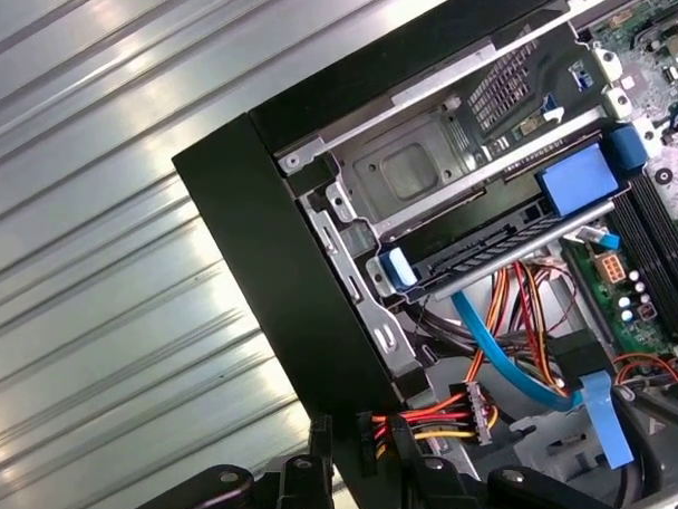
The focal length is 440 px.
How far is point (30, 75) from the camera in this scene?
0.354 m

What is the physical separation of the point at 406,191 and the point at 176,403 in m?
0.252

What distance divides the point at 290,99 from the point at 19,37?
0.321 metres

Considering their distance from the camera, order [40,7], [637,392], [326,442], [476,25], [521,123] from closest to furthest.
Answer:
[326,442] → [476,25] → [521,123] → [637,392] → [40,7]

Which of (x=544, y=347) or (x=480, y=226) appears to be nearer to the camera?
(x=480, y=226)

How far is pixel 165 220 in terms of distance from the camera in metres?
0.356

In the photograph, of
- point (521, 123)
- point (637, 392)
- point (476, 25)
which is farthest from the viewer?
point (637, 392)

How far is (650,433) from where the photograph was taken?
273 millimetres

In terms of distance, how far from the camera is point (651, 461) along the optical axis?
0.233 meters

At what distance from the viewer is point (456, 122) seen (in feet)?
1.116

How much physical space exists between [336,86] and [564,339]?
122 mm

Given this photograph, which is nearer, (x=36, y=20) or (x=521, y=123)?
(x=521, y=123)

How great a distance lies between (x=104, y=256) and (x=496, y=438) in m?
0.342

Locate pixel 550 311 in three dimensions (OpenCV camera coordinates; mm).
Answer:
(162, 44, 337)

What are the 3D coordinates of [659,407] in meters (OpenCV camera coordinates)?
(0.206, 0.099, 0.280)

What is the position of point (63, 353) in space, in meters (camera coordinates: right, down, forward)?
(-0.230, 0.082, 0.359)

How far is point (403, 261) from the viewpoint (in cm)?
18.3

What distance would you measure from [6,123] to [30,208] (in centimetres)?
7.1

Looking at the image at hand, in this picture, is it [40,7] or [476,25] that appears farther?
[40,7]

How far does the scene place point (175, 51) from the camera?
13.84 inches

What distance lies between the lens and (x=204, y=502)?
0.302 ft

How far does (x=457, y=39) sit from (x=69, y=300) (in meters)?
0.350

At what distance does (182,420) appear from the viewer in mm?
356
